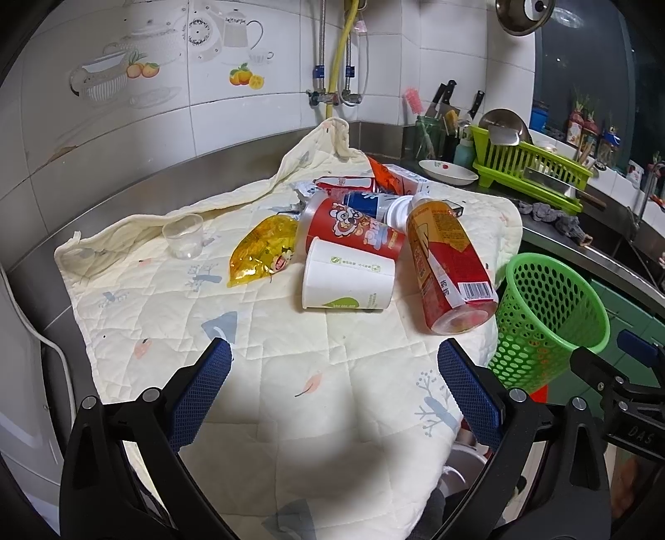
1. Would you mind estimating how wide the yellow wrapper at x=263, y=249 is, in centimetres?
About 5.9 centimetres across.
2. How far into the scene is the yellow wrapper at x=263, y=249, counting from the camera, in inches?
The depth is 11.7 inches.
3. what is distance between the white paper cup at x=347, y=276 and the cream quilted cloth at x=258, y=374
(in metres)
Around 0.120 metres, point to point.
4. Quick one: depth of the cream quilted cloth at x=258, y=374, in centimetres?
Somewhere near 20.4 centimetres.
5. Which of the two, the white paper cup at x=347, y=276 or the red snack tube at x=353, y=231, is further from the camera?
the red snack tube
